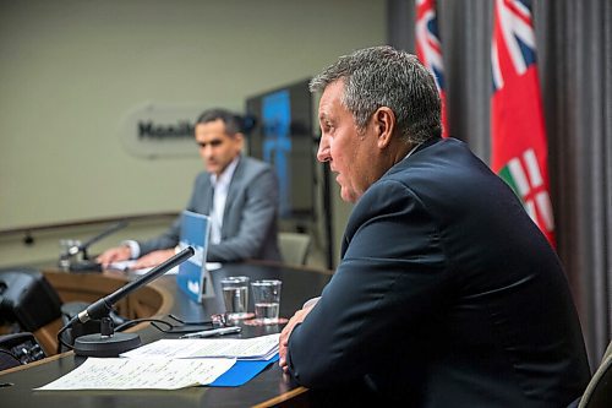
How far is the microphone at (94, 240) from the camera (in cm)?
380.5
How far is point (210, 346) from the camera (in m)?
1.86
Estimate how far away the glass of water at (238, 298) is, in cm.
224.6
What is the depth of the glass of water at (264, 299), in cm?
217.0
